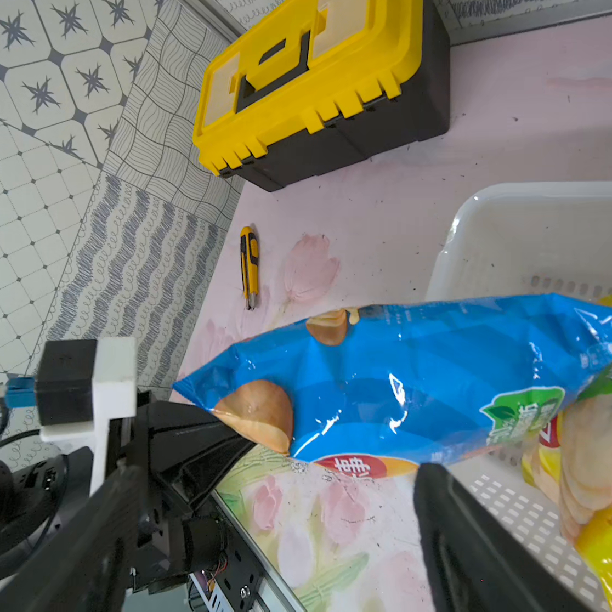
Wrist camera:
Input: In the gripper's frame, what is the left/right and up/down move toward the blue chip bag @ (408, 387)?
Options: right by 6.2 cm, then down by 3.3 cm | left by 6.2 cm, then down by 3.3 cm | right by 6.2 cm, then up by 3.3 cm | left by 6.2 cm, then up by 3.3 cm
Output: right by 6.2 cm, then down by 3.3 cm
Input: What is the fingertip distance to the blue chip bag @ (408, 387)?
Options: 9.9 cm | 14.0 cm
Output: 9.9 cm
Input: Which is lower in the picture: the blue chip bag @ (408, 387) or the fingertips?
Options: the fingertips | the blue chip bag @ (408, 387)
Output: the fingertips
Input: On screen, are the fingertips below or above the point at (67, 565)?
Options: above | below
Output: above
